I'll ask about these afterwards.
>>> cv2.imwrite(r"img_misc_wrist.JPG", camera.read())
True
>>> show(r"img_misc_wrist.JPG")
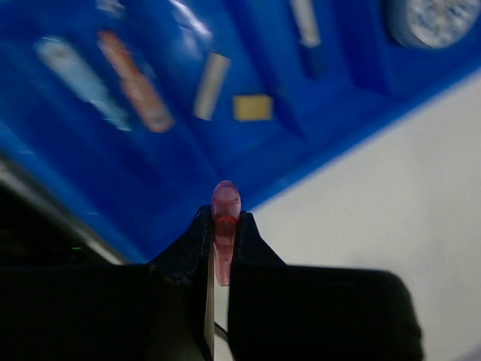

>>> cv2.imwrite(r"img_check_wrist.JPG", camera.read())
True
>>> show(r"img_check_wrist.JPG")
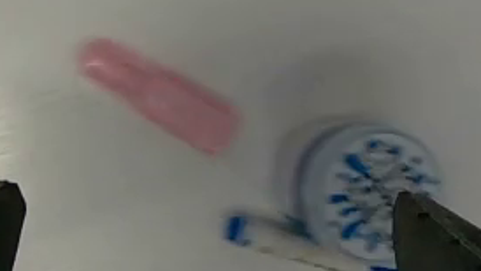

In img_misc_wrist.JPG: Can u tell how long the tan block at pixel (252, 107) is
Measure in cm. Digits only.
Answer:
3.7
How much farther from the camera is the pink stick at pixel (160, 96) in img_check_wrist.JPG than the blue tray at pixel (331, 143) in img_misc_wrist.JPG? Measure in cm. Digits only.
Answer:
11.2
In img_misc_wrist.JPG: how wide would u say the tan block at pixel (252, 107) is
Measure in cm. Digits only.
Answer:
2.3
